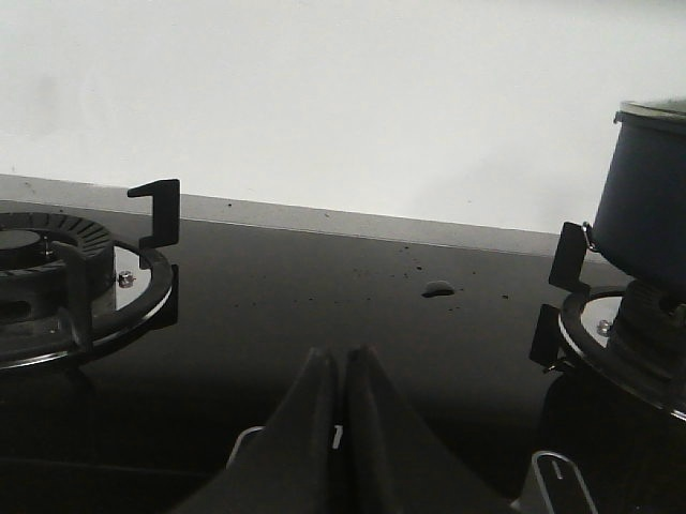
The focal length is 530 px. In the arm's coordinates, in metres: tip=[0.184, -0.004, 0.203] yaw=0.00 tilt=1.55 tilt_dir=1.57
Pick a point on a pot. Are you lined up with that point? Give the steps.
Pot: at (645, 193)
Going straight down, the gripper lands: below the image
Error right in the image ≈ 0.166 m
Error up in the image ≈ 0.177 m
Image right, in the arm's axes = (cos(yaw), sin(yaw)) = (cos(0.00), sin(0.00)) = (1.000, 0.000)
Image up, in the arm's axes = (-sin(yaw), cos(yaw)) = (0.000, 1.000)
Move = error right × image right + error up × image up = 0.166 × (1.000, 0.000) + 0.177 × (0.000, 1.000) = (0.166, 0.177) m
New position = tip + move = (0.184, -0.004) + (0.166, 0.177) = (0.350, 0.173) m
Length of the move = √(0.166² + 0.177²) = 0.243 m
Lined up (within 0.02 m)? 0.243 ≥ 0.02, so no
